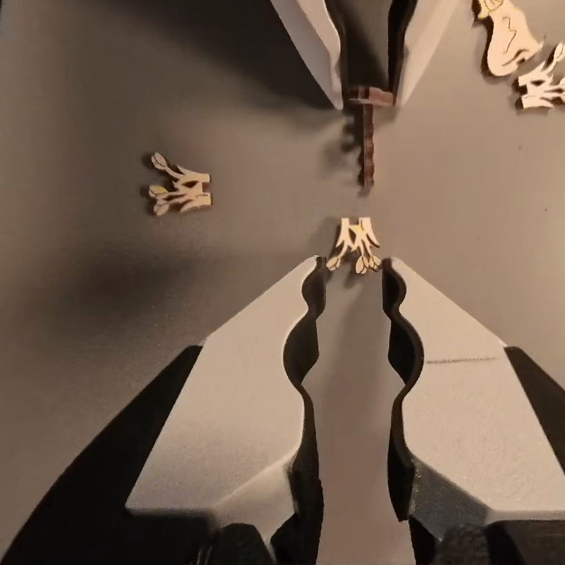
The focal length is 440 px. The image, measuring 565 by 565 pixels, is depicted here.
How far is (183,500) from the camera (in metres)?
0.067

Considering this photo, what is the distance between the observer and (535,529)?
5.5 centimetres

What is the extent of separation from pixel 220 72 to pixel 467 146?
86 millimetres

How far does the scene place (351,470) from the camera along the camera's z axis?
0.561 feet

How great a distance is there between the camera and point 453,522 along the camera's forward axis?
6.3 cm

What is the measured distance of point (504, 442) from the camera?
67 millimetres

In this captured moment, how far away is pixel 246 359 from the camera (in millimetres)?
94

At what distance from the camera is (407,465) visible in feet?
0.220

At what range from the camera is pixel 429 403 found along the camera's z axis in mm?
77

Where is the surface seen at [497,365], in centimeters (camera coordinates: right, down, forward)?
(4.4, 1.7, 8.3)

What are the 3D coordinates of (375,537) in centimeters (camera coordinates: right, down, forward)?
(4.0, 10.8, 17.6)

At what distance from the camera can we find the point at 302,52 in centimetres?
12.9

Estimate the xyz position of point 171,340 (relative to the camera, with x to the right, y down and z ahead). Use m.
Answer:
(-0.039, 0.021, 0.166)
